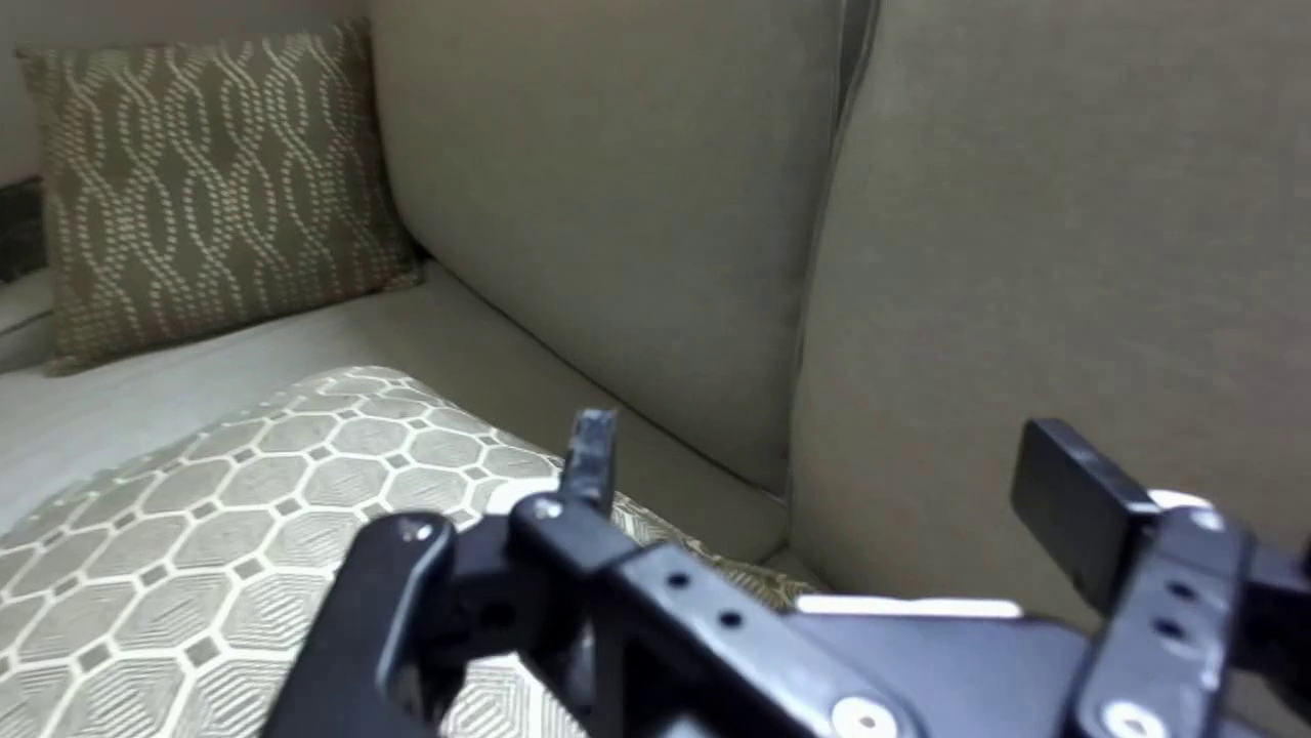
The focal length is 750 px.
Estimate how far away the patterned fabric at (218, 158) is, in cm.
79.8
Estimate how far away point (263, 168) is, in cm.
82.6
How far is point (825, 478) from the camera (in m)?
0.44
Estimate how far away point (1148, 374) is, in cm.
26.4
